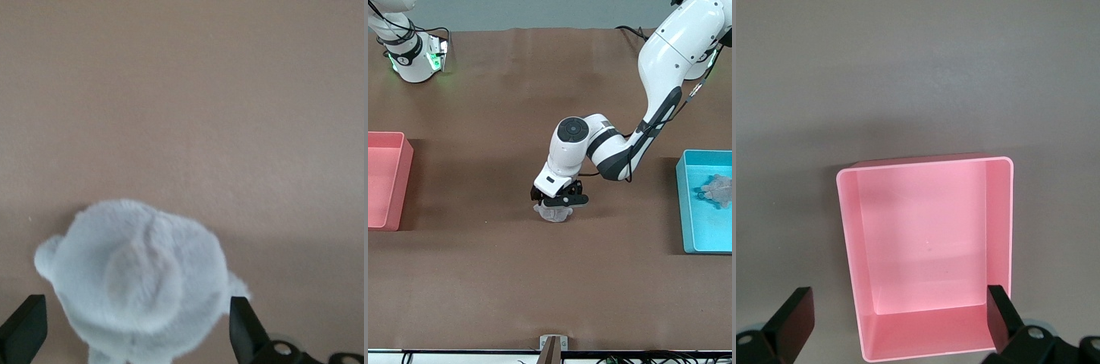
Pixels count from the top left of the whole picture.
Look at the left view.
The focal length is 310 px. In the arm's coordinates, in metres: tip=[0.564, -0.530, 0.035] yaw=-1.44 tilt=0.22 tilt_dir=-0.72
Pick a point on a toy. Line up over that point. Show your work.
Toy: at (138, 281)
Going straight down, the gripper lands at: (137, 310)
Offset right in the picture ≈ 0.002 m
Offset up in the picture ≈ 0.016 m
Picture right, in the arm's axes = (cos(yaw), sin(yaw)) = (cos(-1.44), sin(-1.44)) = (0.130, -0.991)
Picture up, in the arm's axes = (-sin(yaw), cos(yaw)) = (0.991, 0.130)
Move = offset right × picture right + offset up × picture up = 0.002 × (0.130, -0.991) + 0.016 × (0.991, 0.130) = (0.016, 0.000) m
Goal = tip + move = (0.564, -0.530) + (0.016, 0.000) = (0.580, -0.530) m
Length of the move = √(0.016² + 0.000²) = 0.016 m
Lined up before the move (within 0.02 m)? 0.016 < 0.02, so yes
